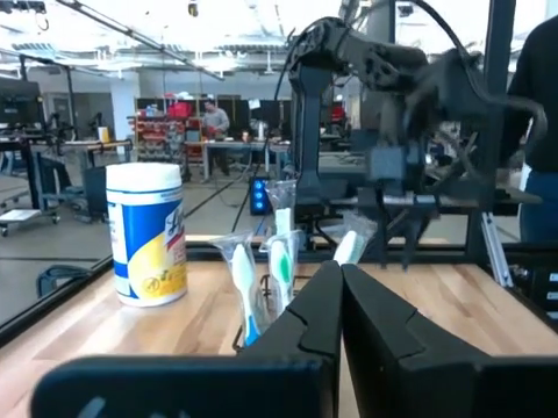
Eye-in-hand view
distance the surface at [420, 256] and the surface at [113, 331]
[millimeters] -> 533 mm
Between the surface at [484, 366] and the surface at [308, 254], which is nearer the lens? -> the surface at [484, 366]
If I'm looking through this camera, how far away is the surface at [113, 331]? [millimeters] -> 492 mm
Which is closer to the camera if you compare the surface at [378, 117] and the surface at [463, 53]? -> the surface at [463, 53]
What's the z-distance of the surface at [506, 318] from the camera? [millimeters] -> 502 mm
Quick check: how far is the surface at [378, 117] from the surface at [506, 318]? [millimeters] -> 336 mm
